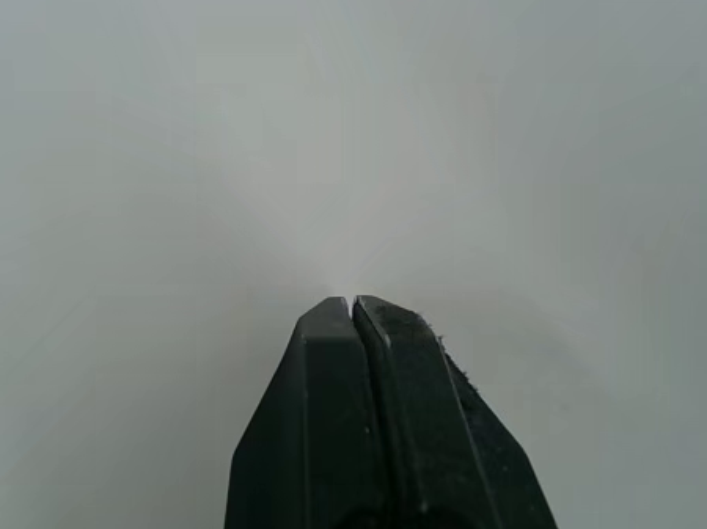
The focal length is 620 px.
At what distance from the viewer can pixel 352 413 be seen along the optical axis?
0.06 meters

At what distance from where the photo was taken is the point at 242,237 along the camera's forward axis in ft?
0.40

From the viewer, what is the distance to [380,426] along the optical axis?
6.5 cm

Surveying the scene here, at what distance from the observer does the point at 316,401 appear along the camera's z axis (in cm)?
6.4

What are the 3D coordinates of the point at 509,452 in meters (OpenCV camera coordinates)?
(0.016, 0.019, 0.064)

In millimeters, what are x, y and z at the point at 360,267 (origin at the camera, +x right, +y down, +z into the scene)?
(1, 1, 118)

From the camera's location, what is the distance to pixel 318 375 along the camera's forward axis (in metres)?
0.07

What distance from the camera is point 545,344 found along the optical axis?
0.11 meters

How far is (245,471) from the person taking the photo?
63 millimetres

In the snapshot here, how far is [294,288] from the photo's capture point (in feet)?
0.38

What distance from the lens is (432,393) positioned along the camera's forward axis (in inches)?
2.62
